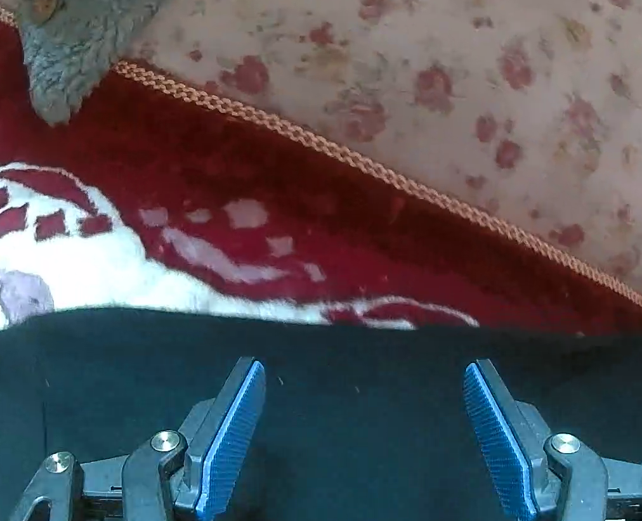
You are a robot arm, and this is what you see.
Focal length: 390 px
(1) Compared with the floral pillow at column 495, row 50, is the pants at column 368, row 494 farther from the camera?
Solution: Nope.
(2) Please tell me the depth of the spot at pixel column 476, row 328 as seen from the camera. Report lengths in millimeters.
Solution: About 212 millimeters.
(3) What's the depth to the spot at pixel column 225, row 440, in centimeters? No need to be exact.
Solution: About 8 centimeters.
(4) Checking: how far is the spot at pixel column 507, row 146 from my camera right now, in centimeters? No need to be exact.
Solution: About 23 centimeters.
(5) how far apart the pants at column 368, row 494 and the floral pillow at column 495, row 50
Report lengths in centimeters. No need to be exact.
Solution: About 25 centimeters.
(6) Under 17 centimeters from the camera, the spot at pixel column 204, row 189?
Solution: Nope.
